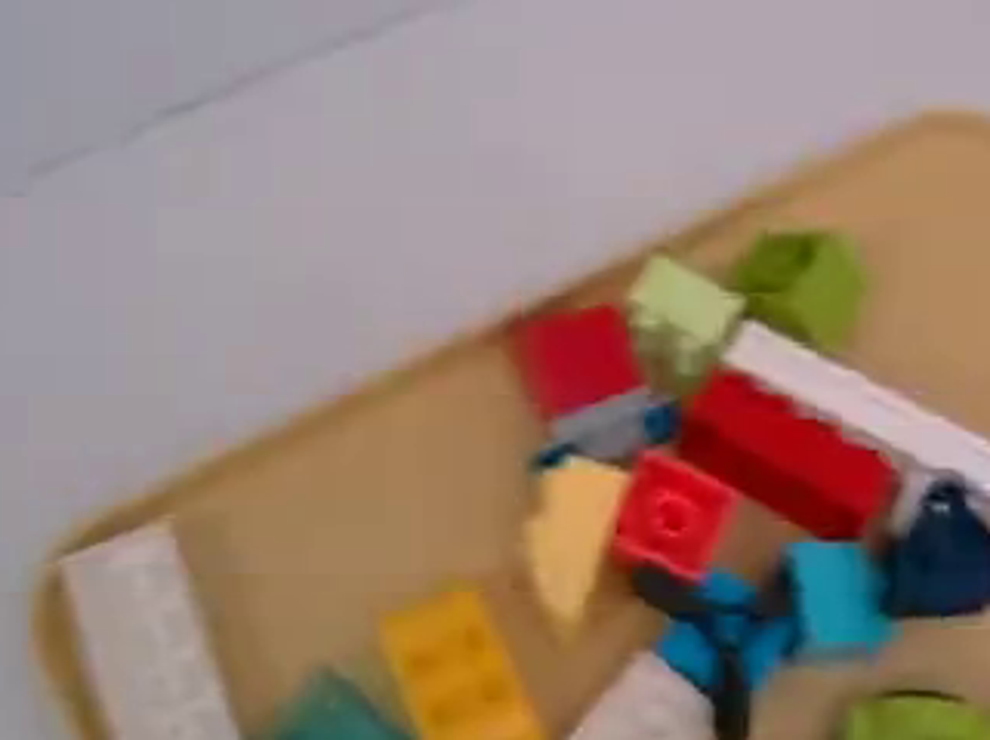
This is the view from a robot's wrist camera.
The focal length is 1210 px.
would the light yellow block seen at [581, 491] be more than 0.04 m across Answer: no
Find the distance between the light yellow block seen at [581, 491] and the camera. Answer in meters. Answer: 0.361 m
